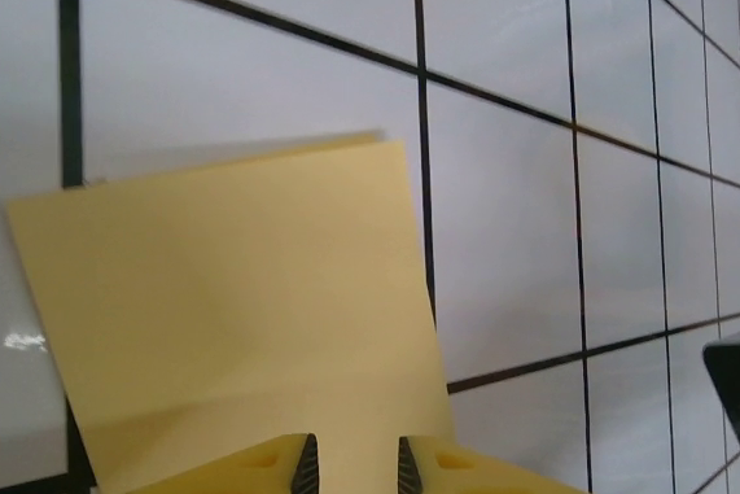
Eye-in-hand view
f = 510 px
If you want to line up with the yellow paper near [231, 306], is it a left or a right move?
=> left
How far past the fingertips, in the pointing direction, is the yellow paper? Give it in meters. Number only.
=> 0.031
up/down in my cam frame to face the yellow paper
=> up
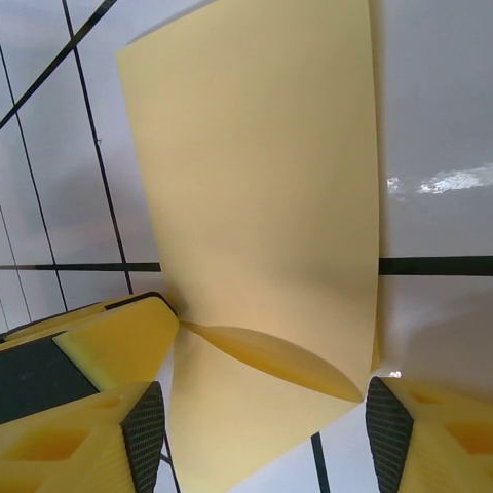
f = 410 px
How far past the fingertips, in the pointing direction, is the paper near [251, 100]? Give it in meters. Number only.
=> 0.048
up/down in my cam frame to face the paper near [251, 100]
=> up
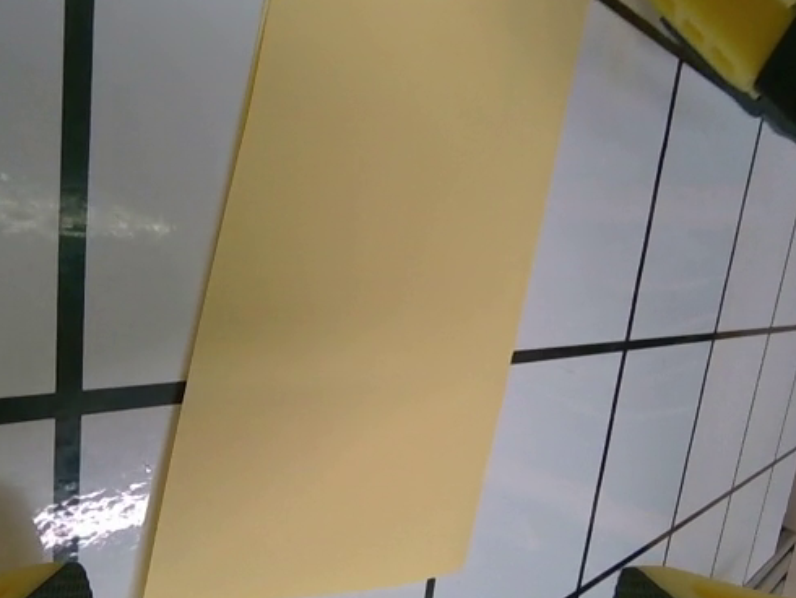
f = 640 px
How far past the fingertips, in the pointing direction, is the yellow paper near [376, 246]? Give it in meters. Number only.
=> 0.063
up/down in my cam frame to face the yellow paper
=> up
